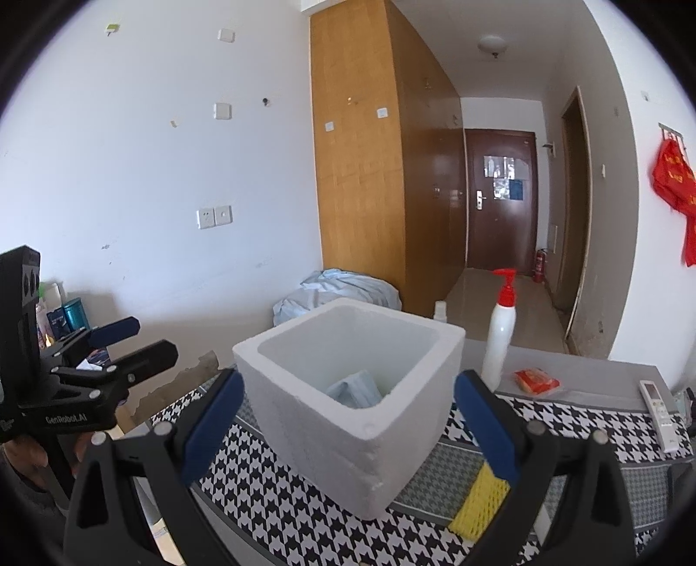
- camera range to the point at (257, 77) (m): 1.015
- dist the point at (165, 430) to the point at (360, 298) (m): 1.345
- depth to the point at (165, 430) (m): 0.061
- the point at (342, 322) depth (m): 0.346
